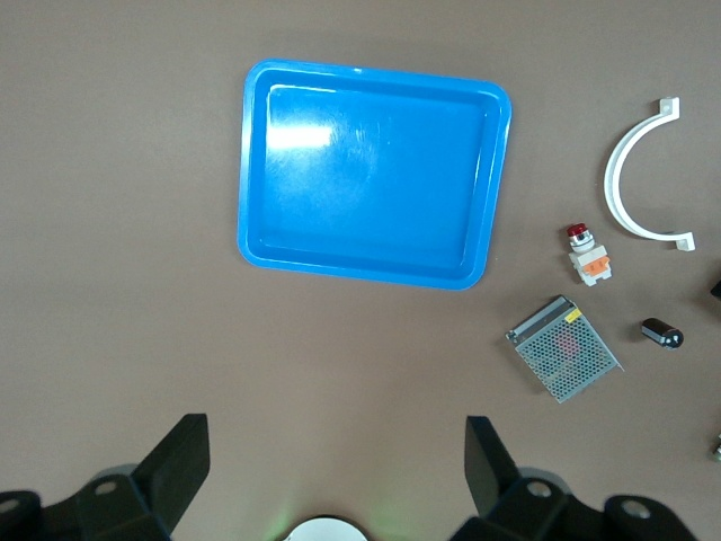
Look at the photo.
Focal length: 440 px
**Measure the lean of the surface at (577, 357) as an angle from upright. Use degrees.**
88°

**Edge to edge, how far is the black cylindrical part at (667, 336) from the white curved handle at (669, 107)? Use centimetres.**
10.0 cm

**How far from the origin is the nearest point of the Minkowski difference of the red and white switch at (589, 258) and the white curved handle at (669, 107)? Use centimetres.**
3.5 cm

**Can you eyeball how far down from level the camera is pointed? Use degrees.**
77°

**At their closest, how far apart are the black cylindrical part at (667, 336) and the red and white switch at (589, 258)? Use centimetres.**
9.5 cm

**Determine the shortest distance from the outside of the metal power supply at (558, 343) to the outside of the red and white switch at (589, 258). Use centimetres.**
2.9 cm

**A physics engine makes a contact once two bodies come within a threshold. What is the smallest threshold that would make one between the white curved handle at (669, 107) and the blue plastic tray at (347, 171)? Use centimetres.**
13.8 cm

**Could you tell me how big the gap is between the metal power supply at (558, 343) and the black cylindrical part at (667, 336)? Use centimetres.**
5.4 cm

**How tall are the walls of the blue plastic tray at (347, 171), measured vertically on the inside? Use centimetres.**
3.0 cm

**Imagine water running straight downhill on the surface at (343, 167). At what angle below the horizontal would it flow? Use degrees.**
0°

